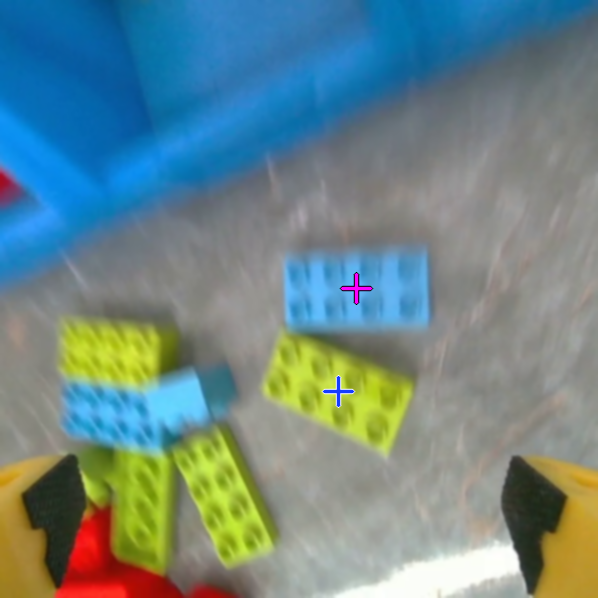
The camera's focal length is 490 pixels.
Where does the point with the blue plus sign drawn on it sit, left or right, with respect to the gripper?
right

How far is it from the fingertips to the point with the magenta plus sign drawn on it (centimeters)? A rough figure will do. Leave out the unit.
13

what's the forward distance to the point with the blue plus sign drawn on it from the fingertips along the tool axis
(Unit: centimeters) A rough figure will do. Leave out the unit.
11

